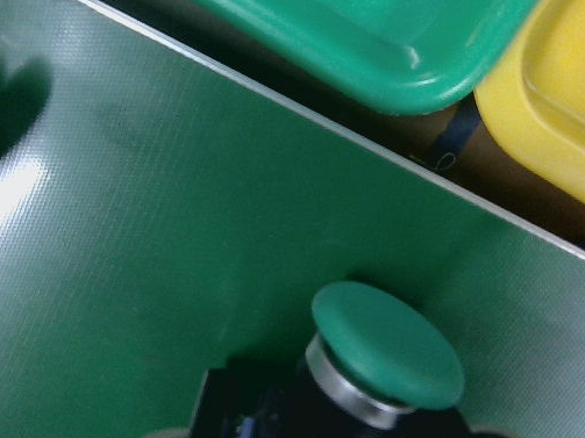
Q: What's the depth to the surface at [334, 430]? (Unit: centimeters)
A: 12.5 cm
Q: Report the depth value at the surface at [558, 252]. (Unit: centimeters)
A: 14.2 cm
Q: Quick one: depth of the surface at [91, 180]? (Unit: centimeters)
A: 14.4 cm
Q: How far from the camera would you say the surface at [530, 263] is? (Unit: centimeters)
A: 14.3 cm
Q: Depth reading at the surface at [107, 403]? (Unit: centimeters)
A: 16.3 cm
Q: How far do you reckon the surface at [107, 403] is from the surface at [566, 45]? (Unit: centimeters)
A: 19.2 cm
